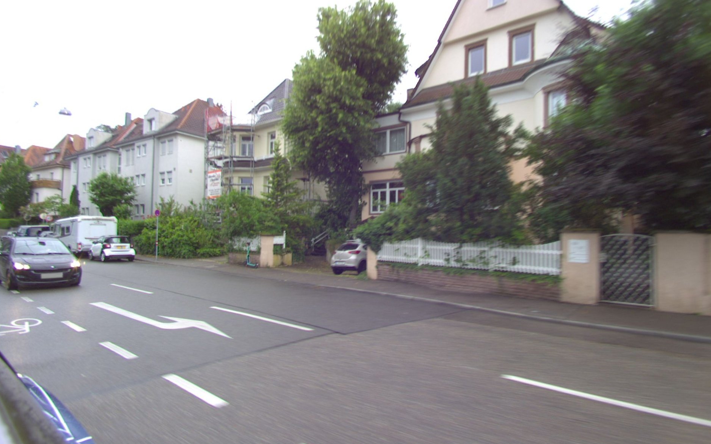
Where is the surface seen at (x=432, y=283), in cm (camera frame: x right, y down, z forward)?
(249, 195, 1229)

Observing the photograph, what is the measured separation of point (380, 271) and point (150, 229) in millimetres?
21338

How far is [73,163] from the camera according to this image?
46.5 metres

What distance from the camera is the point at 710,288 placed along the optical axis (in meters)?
7.82

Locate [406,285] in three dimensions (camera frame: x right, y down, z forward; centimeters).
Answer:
(174, 211, 1295)

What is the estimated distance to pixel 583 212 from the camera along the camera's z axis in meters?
12.0

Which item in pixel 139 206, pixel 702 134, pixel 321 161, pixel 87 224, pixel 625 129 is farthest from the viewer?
pixel 139 206

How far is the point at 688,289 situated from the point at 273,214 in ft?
52.9

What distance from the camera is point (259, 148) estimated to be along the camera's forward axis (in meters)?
28.9

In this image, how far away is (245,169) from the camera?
92.9 ft

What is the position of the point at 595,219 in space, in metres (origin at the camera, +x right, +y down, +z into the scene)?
(7.74, -0.07, 12.22)

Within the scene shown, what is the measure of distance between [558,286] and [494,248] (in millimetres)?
1909

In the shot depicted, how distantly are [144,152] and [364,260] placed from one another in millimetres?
30188

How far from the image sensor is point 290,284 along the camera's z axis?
46.8ft

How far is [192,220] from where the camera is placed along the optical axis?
26051 mm

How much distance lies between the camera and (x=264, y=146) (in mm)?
28557

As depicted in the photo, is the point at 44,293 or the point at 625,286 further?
the point at 44,293

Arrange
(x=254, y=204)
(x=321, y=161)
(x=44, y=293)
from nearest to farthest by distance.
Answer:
(x=44, y=293) < (x=254, y=204) < (x=321, y=161)

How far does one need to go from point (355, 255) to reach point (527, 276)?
7650 millimetres

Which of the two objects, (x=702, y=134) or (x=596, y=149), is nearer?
(x=702, y=134)

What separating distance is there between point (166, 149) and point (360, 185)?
21.2 m

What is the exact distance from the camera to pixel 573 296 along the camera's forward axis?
9212 mm

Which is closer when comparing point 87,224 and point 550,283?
point 550,283
